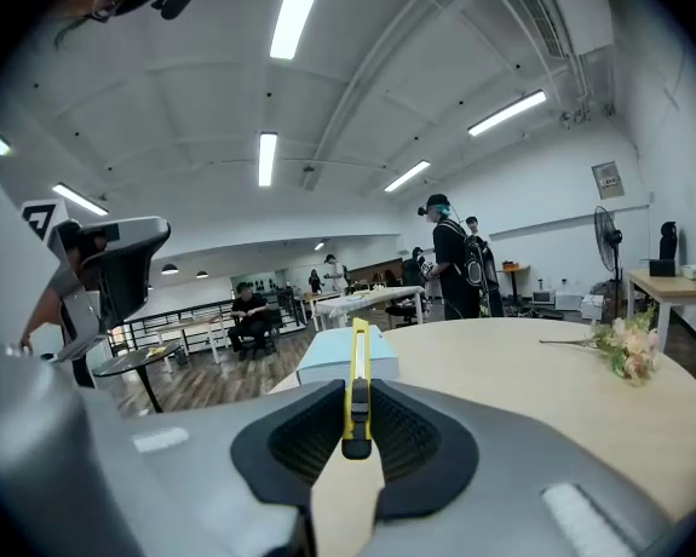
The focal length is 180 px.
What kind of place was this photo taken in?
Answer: It was taken in a large indoor workspace with white walls, several tables and a wood-look floor.
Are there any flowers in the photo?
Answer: Yes, there are.
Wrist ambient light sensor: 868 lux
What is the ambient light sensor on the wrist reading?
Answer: The wrist ambient light sensor reads 868 lux.
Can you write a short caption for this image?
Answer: Gripper holding a yellow utility knife
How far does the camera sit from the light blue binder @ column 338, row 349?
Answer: About 49 centimeters.
